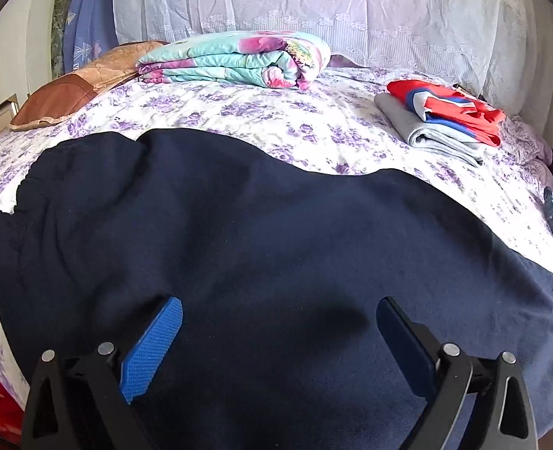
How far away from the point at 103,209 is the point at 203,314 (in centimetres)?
8.0

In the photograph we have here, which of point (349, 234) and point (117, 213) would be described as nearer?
point (117, 213)

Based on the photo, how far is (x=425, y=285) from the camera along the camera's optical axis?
0.121 metres

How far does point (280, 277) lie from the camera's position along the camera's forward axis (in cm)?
11.4

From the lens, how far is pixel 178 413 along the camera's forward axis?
2.79 inches

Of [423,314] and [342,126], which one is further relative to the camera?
[342,126]

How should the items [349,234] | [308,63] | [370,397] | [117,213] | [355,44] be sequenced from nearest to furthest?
[370,397], [117,213], [349,234], [308,63], [355,44]

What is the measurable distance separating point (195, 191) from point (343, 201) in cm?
9.0

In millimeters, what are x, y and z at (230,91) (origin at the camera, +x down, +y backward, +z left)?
(-244, -381, 84)

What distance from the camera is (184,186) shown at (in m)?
0.123

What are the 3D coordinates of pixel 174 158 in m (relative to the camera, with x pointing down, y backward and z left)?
(-0.039, -0.125, 0.059)

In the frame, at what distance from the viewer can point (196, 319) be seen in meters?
0.100

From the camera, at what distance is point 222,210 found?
12.4cm

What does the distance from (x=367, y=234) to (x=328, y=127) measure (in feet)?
0.719

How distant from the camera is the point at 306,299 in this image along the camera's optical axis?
0.110 m

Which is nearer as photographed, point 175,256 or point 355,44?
point 175,256

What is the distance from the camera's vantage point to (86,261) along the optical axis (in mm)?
94

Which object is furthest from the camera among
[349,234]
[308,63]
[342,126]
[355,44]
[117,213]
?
[355,44]

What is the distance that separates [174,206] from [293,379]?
4.00 inches

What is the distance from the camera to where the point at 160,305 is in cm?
8.9

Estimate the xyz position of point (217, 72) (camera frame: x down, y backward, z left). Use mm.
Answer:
(-326, -424, 127)

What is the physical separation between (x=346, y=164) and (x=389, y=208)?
4.22 inches

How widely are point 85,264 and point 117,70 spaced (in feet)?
2.053
